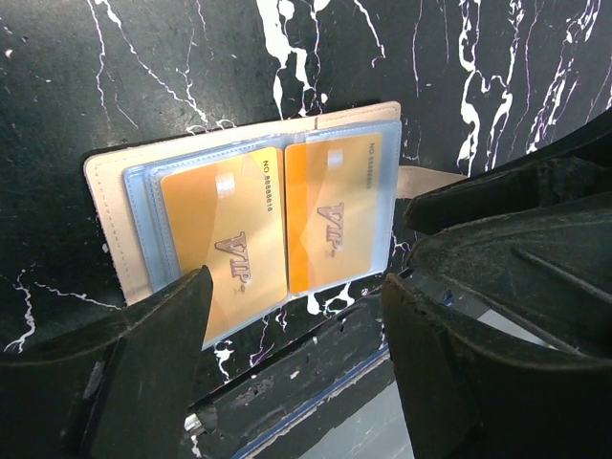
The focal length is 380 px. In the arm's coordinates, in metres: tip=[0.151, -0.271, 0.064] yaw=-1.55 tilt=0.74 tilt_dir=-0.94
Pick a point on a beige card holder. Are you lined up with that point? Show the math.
Beige card holder: at (105, 167)
Going straight down, the gripper lands at: (248, 243)
Error right in the image ≈ -0.051 m
Error up in the image ≈ 0.044 m
Image right, in the arm's axes = (cos(yaw), sin(yaw)) = (cos(-1.55), sin(-1.55)) = (0.021, -1.000)
Image up, in the arm's axes = (-sin(yaw), cos(yaw)) = (1.000, 0.021)
Move = error right × image right + error up × image up = -0.051 × (0.021, -1.000) + 0.044 × (1.000, 0.021) = (0.043, 0.052) m
New position = tip + move = (0.151, -0.271) + (0.043, 0.052) = (0.194, -0.219) m
Length of the move = √(0.043² + 0.052²) = 0.067 m
Lined up (within 0.02 m)? 0.067 ≥ 0.02, so no
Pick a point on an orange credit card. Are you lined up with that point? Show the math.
Orange credit card: at (330, 174)
Going straight down, the gripper lands at: (248, 243)
Error right in the image ≈ 0.047 m
Error up in the image ≈ 0.025 m
Image right, in the arm's axes = (cos(yaw), sin(yaw)) = (cos(-1.55), sin(-1.55)) = (0.021, -1.000)
Image up, in the arm's axes = (-sin(yaw), cos(yaw)) = (1.000, 0.021)
Move = error right × image right + error up × image up = 0.047 × (0.021, -1.000) + 0.025 × (1.000, 0.021) = (0.026, -0.046) m
New position = tip + move = (0.151, -0.271) + (0.026, -0.046) = (0.177, -0.317) m
Length of the move = √(0.026² + (-0.046)²) = 0.053 m
Lined up (within 0.02 m)? 0.053 ≥ 0.02, so no
